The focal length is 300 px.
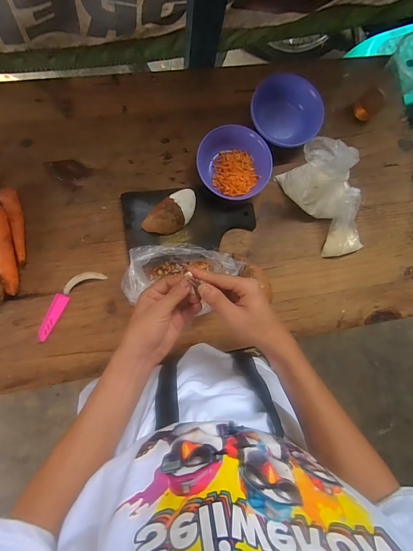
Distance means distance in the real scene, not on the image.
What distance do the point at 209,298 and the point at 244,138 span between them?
0.379 metres

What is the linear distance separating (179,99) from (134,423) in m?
0.639

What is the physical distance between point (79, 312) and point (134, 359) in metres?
0.269

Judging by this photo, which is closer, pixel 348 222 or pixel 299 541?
pixel 299 541

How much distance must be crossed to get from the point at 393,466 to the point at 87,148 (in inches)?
88.05

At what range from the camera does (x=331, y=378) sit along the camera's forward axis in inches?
64.15

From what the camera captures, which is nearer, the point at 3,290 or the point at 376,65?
the point at 3,290

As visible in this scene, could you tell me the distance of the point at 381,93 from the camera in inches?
27.76

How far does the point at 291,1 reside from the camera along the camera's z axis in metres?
0.821

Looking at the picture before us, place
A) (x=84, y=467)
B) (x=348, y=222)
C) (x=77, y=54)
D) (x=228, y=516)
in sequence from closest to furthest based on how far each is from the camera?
(x=228, y=516) < (x=84, y=467) < (x=348, y=222) < (x=77, y=54)

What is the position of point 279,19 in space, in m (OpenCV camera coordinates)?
(0.209, -0.728, 0.855)

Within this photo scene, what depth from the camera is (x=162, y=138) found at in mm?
643

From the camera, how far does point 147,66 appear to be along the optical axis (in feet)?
4.607

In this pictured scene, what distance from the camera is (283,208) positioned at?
660 mm

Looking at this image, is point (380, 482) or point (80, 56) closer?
point (380, 482)

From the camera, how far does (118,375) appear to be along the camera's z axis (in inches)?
14.14

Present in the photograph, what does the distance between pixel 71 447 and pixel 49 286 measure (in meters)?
0.336

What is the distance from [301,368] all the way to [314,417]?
0.058 meters

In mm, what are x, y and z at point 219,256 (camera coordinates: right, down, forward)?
(23, -33, 530)

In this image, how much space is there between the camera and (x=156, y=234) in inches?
23.68

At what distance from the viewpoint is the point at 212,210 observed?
625mm

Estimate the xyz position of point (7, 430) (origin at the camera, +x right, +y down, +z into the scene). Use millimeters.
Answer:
(-883, 686, 1331)

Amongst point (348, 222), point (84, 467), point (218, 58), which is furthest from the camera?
point (218, 58)
